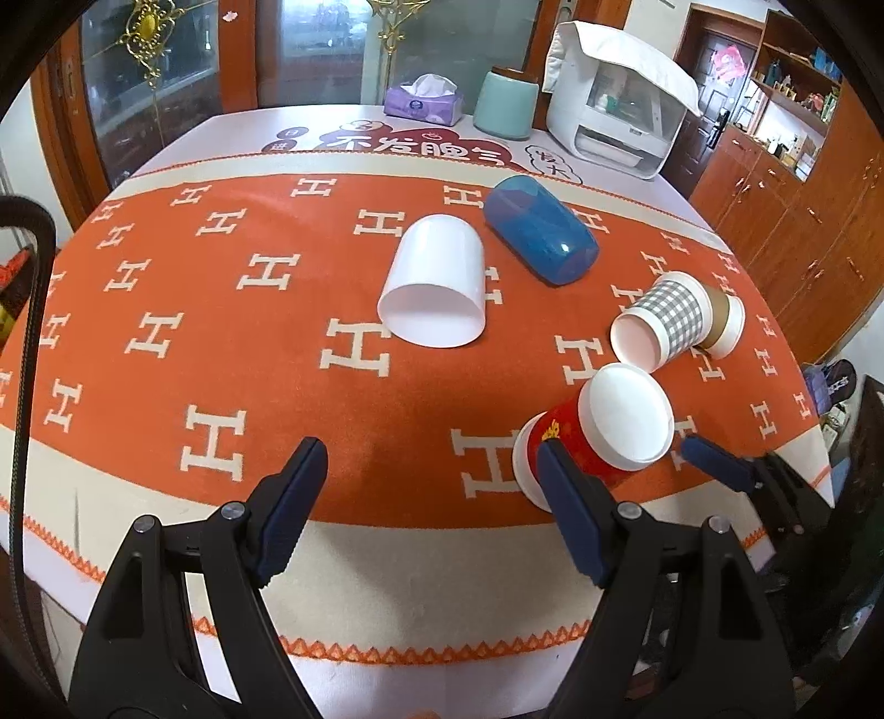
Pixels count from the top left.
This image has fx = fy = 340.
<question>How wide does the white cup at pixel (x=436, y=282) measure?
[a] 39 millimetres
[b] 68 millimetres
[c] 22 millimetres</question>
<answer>b</answer>
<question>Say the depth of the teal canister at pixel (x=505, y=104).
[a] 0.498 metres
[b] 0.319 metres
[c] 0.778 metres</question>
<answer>a</answer>
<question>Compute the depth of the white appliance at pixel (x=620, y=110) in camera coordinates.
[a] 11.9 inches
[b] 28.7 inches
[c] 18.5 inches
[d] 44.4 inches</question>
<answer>c</answer>
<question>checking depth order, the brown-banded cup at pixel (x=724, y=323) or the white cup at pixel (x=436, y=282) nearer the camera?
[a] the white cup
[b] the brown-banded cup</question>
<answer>a</answer>
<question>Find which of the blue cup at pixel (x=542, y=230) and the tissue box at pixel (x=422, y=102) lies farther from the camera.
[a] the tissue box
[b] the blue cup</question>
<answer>a</answer>
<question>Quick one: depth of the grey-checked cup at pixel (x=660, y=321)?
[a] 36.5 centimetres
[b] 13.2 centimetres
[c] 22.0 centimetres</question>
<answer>c</answer>
